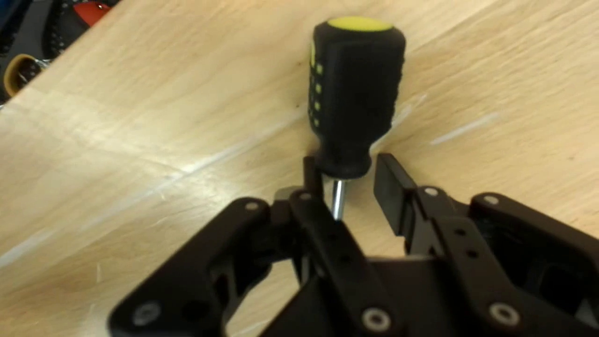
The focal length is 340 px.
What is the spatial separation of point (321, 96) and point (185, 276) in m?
0.09

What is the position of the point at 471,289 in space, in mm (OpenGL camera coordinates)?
(36, -25, -73)

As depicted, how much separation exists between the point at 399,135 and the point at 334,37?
6.8 centimetres

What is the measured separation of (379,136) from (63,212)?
189mm

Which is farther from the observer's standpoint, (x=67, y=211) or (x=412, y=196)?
(x=67, y=211)

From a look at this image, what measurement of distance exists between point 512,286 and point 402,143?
0.367 ft

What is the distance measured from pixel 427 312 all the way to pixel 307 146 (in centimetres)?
11.5

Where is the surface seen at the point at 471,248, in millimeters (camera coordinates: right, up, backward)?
(44, -20, -89)

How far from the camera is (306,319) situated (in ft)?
0.24

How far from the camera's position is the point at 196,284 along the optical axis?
83mm

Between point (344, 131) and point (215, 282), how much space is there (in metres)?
0.08

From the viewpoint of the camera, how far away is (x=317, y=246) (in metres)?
0.09

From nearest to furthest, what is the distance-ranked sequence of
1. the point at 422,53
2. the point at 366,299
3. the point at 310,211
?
1. the point at 366,299
2. the point at 310,211
3. the point at 422,53

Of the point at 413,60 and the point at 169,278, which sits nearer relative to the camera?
the point at 169,278

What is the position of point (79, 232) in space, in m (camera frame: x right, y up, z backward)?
(-0.138, -0.039, -0.214)

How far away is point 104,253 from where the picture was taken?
223mm

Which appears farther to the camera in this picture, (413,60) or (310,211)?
(413,60)

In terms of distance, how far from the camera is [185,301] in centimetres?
8.0

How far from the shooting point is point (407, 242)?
0.14 m

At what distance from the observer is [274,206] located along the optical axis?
0.426ft

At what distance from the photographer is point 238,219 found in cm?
11.0

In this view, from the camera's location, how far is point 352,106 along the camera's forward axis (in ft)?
0.46

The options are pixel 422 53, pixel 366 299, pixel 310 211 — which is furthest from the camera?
pixel 422 53
